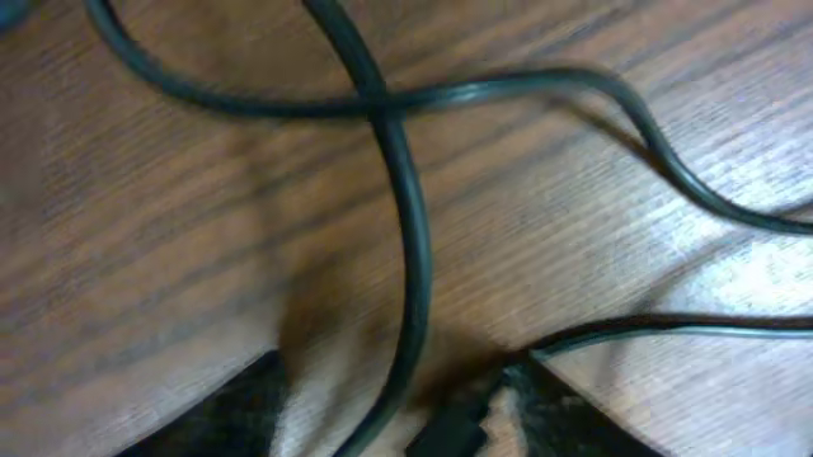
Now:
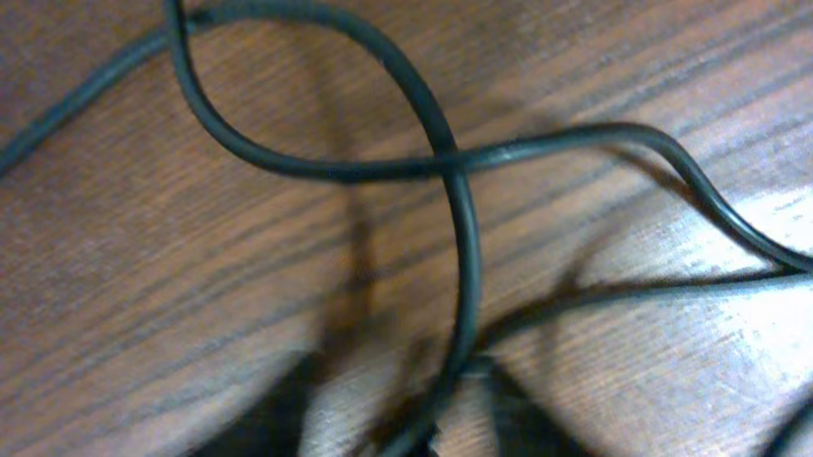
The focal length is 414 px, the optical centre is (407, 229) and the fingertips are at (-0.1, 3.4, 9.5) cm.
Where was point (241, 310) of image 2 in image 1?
[179, 261]
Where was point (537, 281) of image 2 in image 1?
[489, 221]
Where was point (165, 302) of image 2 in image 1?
[94, 256]
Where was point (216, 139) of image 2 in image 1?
[139, 75]
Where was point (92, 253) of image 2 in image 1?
[5, 204]
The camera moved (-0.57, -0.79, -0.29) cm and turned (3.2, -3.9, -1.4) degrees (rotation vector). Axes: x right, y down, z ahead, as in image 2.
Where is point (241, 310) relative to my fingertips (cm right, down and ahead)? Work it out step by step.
In image 1: (179, 261)
Lens distortion: small
With the camera's turn undone = (179, 261) rotated by (-3.2, 3.9, 1.4) degrees = (212, 278)
Shift in y = 278 - 310 = -32 px
Pixels from centre = 278 - 229 = 49 px
Depth = (focal length * move down - pixels from centre * move ahead) / shift = (414 * (-0.79) - 49 * (-0.29)) / (-32) = (-327.06 - (-14.21)) / (-32) = -312.85 / (-32) = 9.8 cm
Right of the camera = (x - centre x) * depth / focal length = (241 - 407) * 9.8 / 414 = -3.9 cm
Down from the camera = (y - centre y) * depth / focal length = (310 - 229) * 9.8 / 414 = 1.9 cm
From the fingertips = (right, down, depth) - fingertips = (-3.9, 1.9, 9.8) - (-0.1, 3.4, 9.5) = (-3.8, -1.5, 0.3) cm
If I closed now, would that point be between the fingertips? maybe
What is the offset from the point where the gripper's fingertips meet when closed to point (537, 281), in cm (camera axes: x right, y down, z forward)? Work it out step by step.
In image 1: (489, 221)
Lens distortion: small
With the camera's turn undone = (489, 221) rotated by (-3.2, 3.9, 1.4) degrees = (519, 247)
Shift in y = 247 - 281 = -34 px
Pixels from centre = 247 - 229 = 18 px
Depth = (focal length * move down - pixels from centre * move ahead) / shift = (414 * (-0.79) - 18 * (-0.29)) / (-34) = (-327.06 - (-5.22)) / (-34) = -321.84 / (-34) = 9.5 cm
Right of the camera = (x - centre x) * depth / focal length = (537 - 407) * 9.5 / 414 = 3.0 cm
Down from the camera = (y - centre y) * depth / focal length = (281 - 229) * 9.5 / 414 = 1.2 cm
From the fingertips = (right, down, depth) - fingertips = (3.0, 1.2, 9.5) - (-0.1, 3.4, 9.5) = (3.1, -2.2, 0.0) cm
If I closed now, would that point be between the fingertips? no
